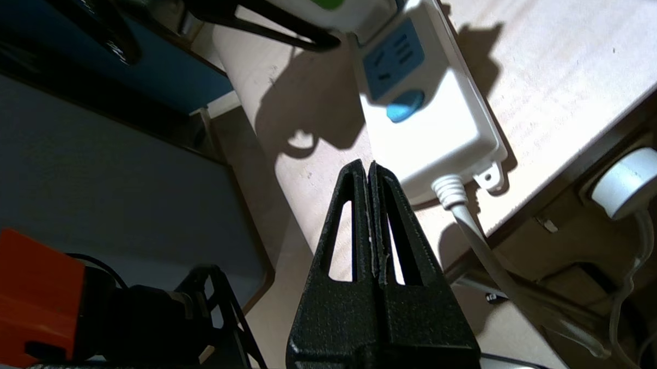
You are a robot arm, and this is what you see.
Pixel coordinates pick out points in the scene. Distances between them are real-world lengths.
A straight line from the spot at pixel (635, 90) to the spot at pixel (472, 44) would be 67 mm long.
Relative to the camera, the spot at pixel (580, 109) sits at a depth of 121 mm.
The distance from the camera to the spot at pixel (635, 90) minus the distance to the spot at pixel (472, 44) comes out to -47 mm.
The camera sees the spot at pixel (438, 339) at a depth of 70 mm.
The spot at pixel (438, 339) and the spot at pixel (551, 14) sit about 135 mm from each other.
